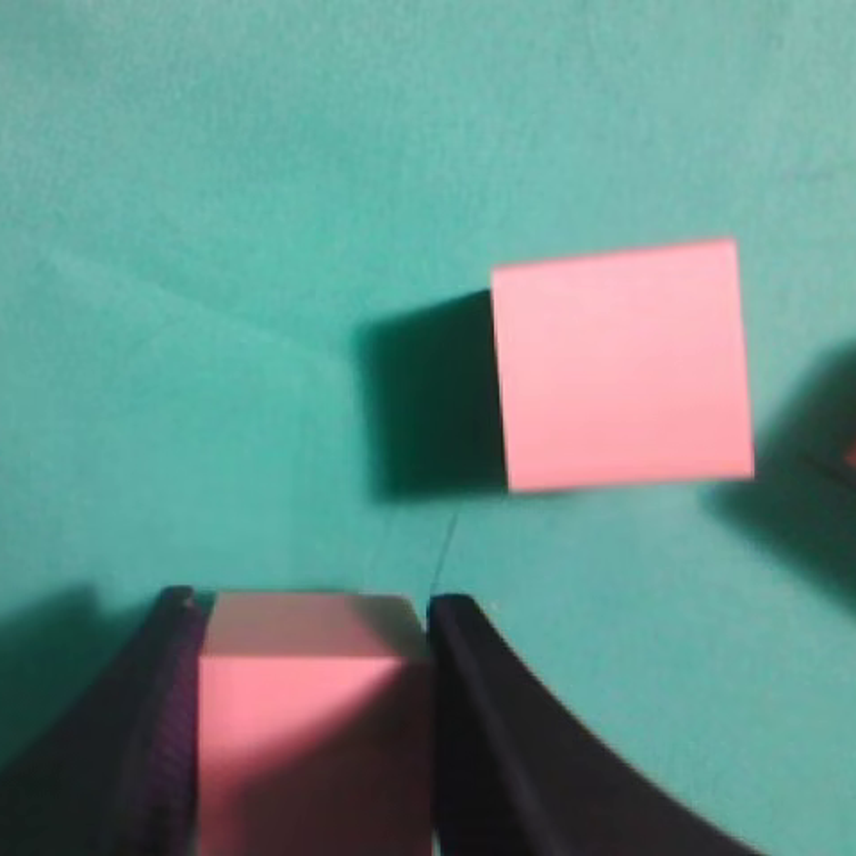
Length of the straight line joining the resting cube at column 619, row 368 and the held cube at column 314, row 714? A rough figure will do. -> approximately 2 inches
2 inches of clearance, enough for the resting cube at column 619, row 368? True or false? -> true
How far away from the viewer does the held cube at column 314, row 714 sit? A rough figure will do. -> approximately 4 inches
